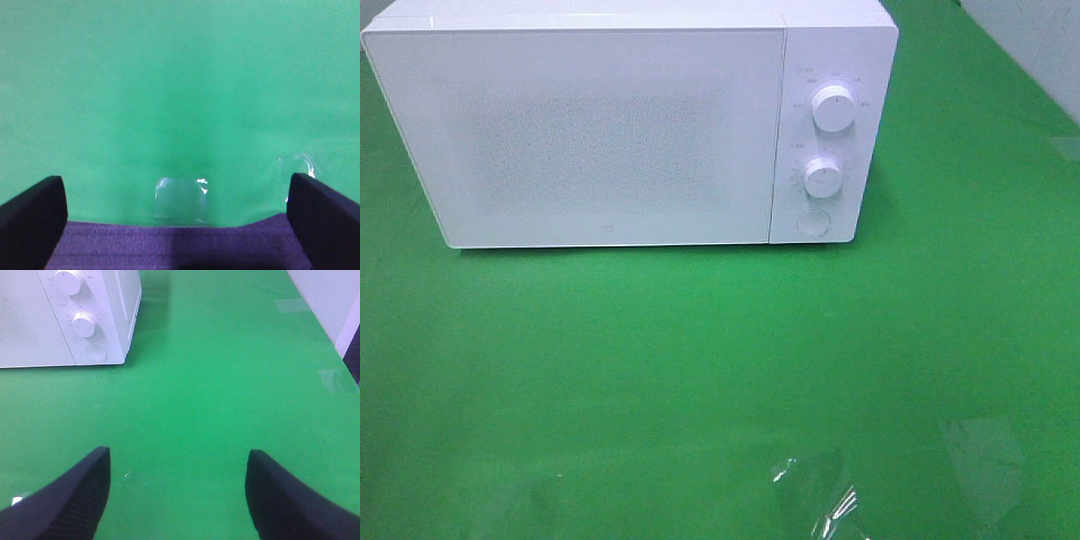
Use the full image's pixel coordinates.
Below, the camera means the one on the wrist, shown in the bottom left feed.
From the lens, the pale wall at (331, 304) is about 0.591 meters away.
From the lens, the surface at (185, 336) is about 0.591 meters away.
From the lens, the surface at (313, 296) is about 0.648 meters away.
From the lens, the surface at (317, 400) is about 0.457 meters away.
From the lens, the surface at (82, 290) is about 0.419 meters away.
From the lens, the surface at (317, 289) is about 0.630 meters away.
